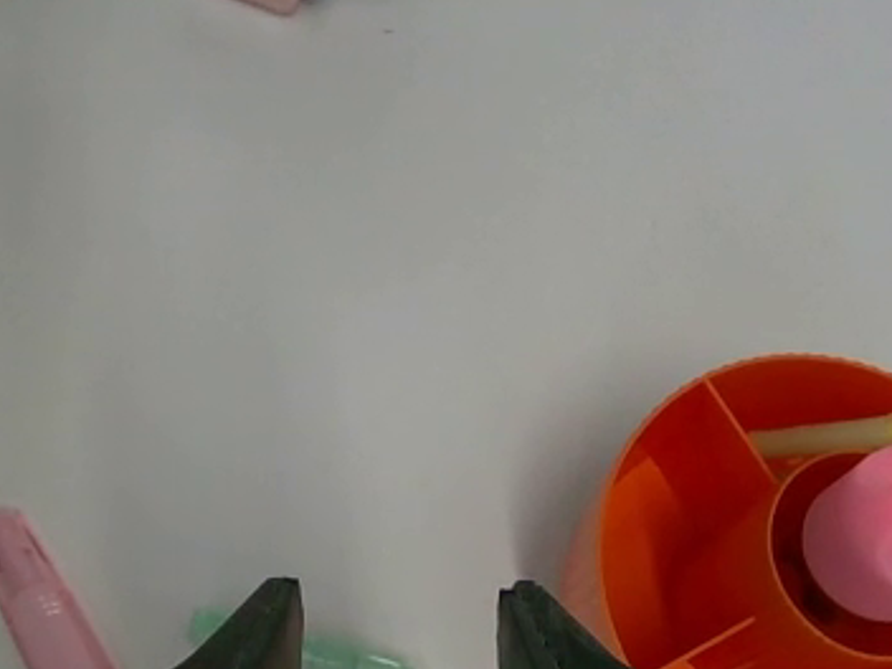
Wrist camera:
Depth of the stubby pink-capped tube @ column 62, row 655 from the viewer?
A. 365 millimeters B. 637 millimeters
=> A.
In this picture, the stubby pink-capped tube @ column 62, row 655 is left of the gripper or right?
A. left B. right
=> A.
